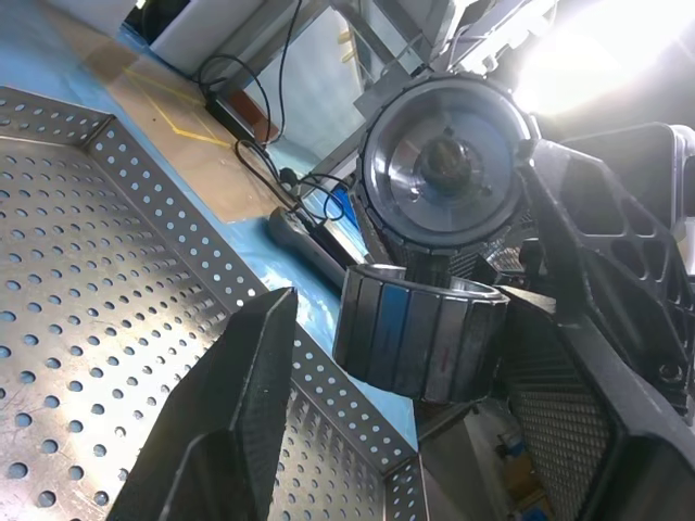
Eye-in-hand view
Question: How far is the spot at 47,359 to the spot at 150,239? Measure in inches. Number only.
Answer: 6.3

Question: How far is the spot at 595,337 to the spot at 10,490? Measure in inches. Number only.
Answer: 7.3

Question: How far is the spot at 179,321 to the spot at 30,257? Measure in inches. Number only.
Answer: 3.8

Question: Hey, which is nearer the camera, the spot at 179,321 or the spot at 10,490?
Answer: spot at 10,490

Question: Estimate depth: the spot at 47,359. Measure in inches. Number only.
Answer: 7.4

Question: What distance is the spot at 595,337 from the camera at? Measure in inches. Number only.
Answer: 2.9

Question: How far away from the viewer does the spot at 150,239 sit? Measure in inches. Number only.
Answer: 13.2

Question: What's the distance to the spot at 30,257 from the camera position? Measure in inches. Number only.
Answer: 8.7

